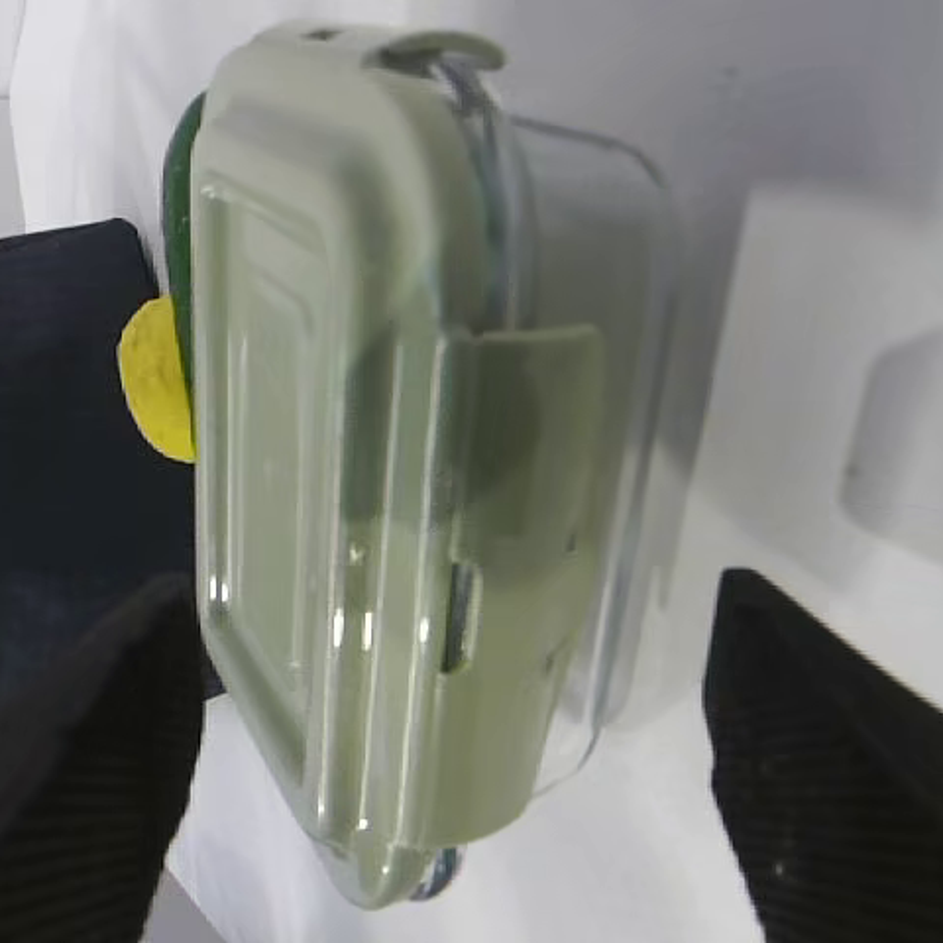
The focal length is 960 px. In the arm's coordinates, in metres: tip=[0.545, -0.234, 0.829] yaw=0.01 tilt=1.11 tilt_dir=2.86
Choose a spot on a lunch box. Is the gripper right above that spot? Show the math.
Lunch box: pixel (393, 472)
Where the gripper would land: (777, 571)
Error right in the picture: about -0.016 m
Error up in the picture: about 0.018 m
Picture right, in the arm's axes = (cos(yaw), sin(yaw)) = (cos(0.01), sin(0.01)) = (1.000, 0.010)
Picture up, in the arm's axes = (-sin(yaw), cos(yaw)) = (-0.010, 1.000)
Move = error right * picture right + error up * picture up = -0.016 * (1.000, 0.010) + 0.018 * (-0.010, 1.000) = (-0.016, 0.018) m
Goal = tip + move = (0.545, -0.234) + (-0.016, 0.018) = (0.529, -0.216) m
Length of the move = sqrt((-0.016)^2 + 0.018^2) = 0.024 m
Lined up (within 0.02 m)? 0.024 >= 0.02, so no
